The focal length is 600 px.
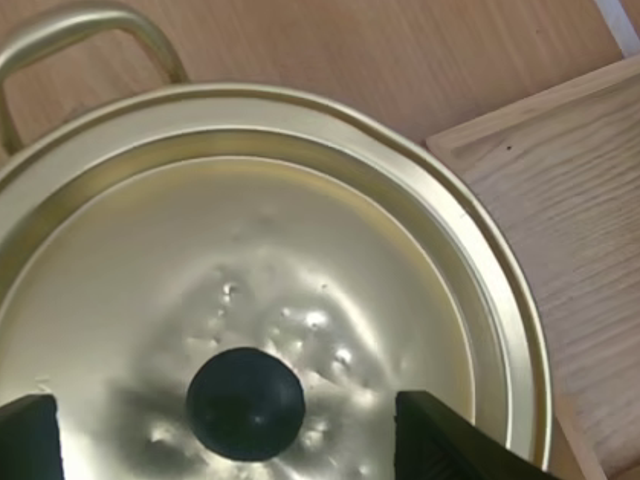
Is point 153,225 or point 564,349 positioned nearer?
point 153,225

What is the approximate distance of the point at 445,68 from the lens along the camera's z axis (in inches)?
10.62

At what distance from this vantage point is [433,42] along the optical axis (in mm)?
271

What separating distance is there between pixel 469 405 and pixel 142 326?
0.307 feet

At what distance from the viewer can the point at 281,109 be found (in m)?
0.168

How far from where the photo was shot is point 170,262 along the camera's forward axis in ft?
0.519

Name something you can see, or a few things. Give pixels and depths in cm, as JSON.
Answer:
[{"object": "round black knob", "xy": [245, 401], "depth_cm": 13.5}, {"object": "lid", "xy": [251, 254], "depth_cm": 16.2}]

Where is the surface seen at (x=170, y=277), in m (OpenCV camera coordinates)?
(-0.040, 0.010, 0.157)

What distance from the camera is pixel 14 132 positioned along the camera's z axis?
0.155m

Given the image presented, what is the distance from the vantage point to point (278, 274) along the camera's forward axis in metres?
0.161

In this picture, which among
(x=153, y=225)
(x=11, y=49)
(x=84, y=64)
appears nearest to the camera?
(x=11, y=49)

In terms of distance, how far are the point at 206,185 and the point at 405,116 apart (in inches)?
4.82

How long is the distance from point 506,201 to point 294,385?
15.0 cm

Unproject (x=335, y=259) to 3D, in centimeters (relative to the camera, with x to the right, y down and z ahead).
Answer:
(0.4, 0.5, 16.7)

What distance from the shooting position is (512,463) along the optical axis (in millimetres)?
80

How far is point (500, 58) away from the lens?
10.88 inches

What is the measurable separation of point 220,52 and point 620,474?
0.775ft

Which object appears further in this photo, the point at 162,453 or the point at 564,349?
the point at 564,349
